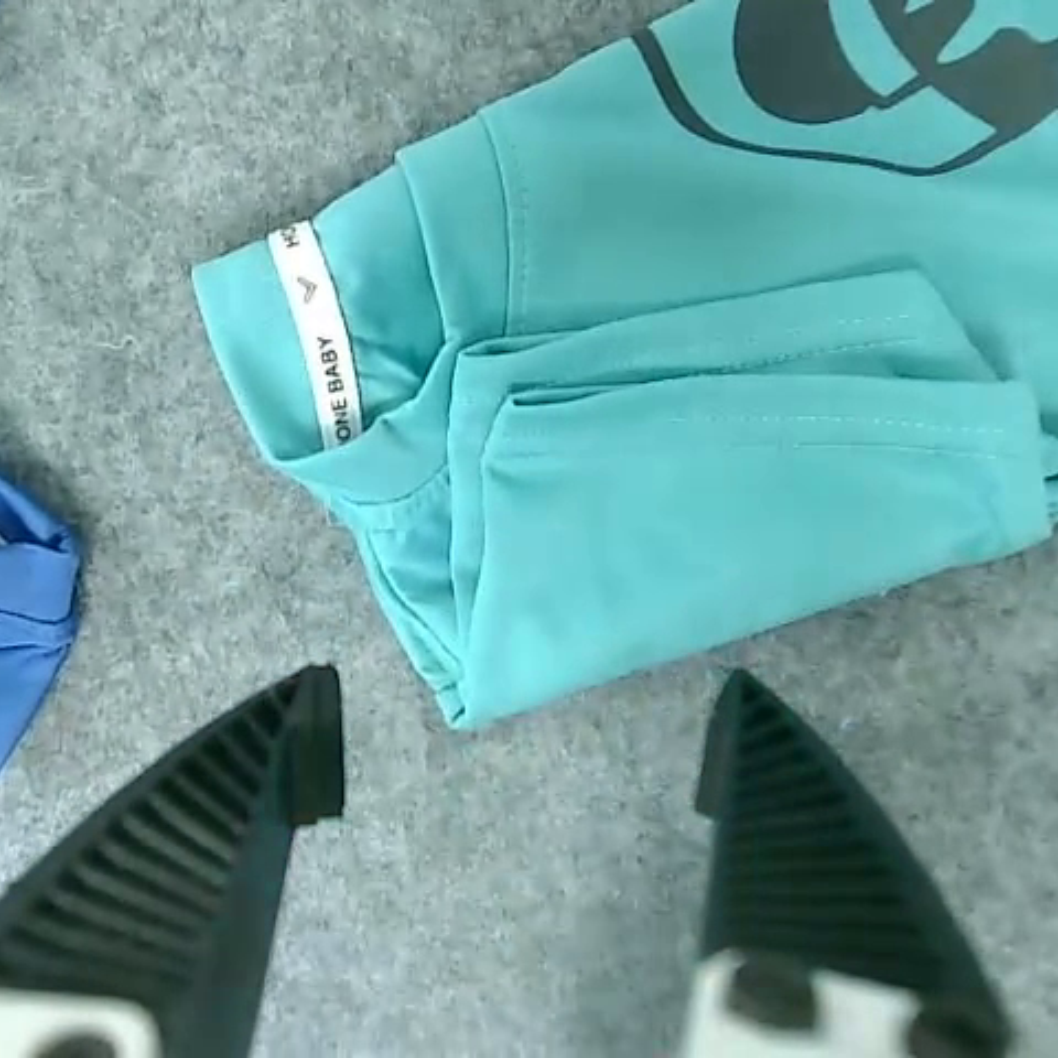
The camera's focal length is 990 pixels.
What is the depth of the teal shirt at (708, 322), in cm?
21.2
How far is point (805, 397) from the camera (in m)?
0.216
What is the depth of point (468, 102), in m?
0.222
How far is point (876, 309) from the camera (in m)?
0.217
